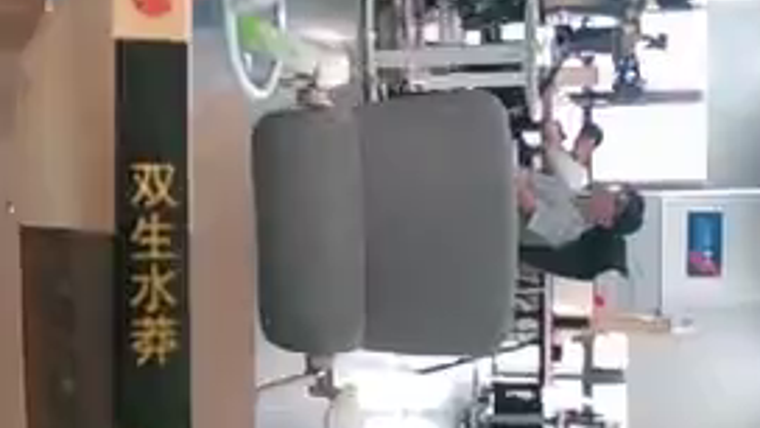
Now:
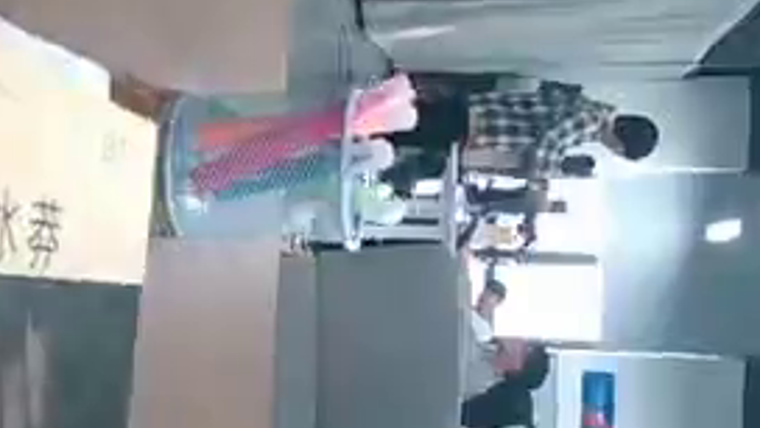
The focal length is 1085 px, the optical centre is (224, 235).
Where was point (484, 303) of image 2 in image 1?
[581, 148]
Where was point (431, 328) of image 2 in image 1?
[474, 178]
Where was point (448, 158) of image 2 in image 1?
out of view
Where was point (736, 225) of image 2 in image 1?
out of view
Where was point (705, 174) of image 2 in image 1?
out of view
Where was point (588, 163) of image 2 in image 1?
out of view
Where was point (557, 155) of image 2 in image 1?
out of view
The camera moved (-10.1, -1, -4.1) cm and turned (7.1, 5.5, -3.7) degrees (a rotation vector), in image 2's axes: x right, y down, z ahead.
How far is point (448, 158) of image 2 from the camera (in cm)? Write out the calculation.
Same point in image 1: out of view, so can't triangulate
Depth by eye ≈ 509.0 cm
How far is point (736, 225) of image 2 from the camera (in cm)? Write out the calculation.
Same point in image 1: out of view, so can't triangulate
Depth by eye ≈ 542.0 cm
